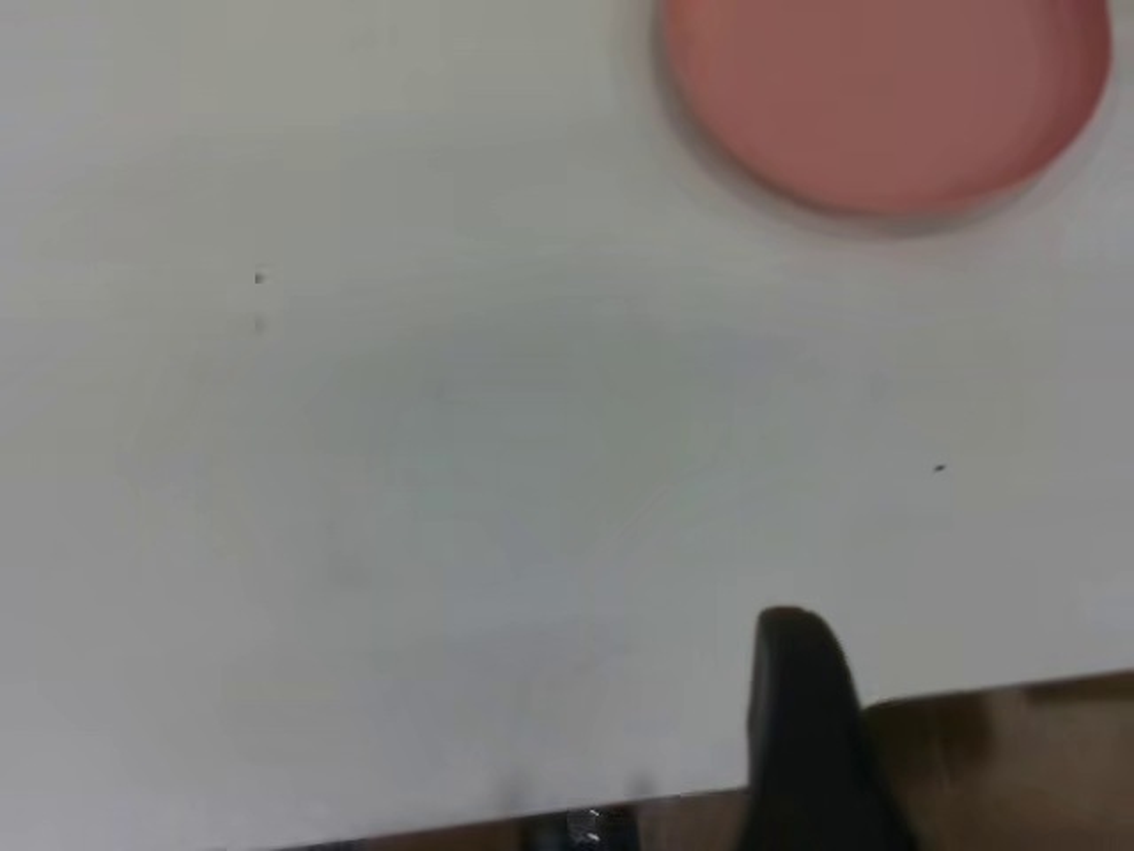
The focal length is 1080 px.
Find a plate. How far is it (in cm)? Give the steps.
Pixel: (886, 98)
Endpoints: (686, 108), (1095, 108)
Size in the image = 1095 − 686 = 409 px
Physical size ≈ 17.5 cm
Depth = focal length × physical size / size in the image = 1080 × 17.5 / 409 = 46.2 cm
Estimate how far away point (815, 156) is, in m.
0.45
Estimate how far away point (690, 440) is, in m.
0.41
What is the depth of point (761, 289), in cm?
43.3
